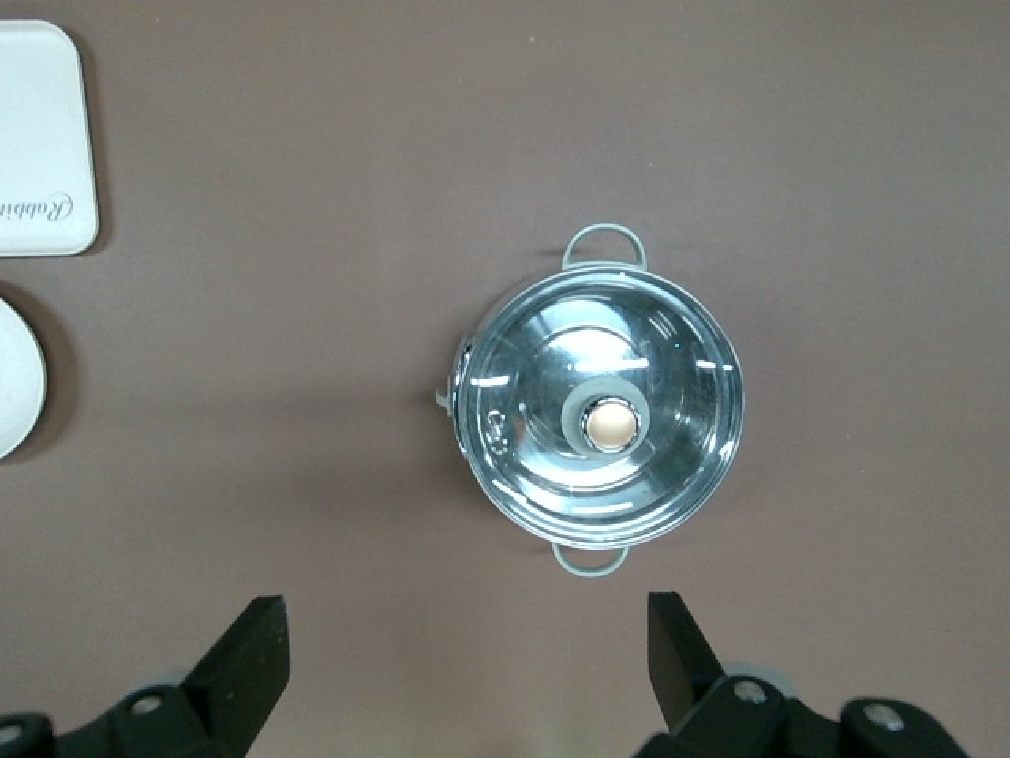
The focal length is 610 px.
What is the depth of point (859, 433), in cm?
65.2
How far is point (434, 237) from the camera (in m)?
0.622
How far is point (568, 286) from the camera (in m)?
0.510
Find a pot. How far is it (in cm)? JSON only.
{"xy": [591, 401], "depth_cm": 46.7}
